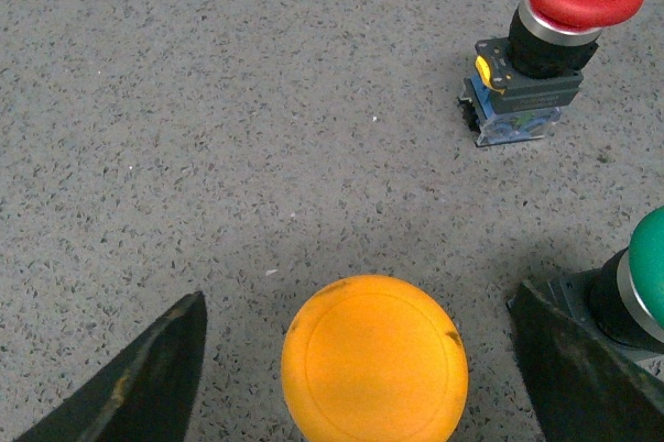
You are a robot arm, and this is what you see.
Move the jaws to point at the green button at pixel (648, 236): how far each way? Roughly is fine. 7 cm to the right; 1 cm up
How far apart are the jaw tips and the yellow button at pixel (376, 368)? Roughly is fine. 2 cm
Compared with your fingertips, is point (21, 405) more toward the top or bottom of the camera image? bottom
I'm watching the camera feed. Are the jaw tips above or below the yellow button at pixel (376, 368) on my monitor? above
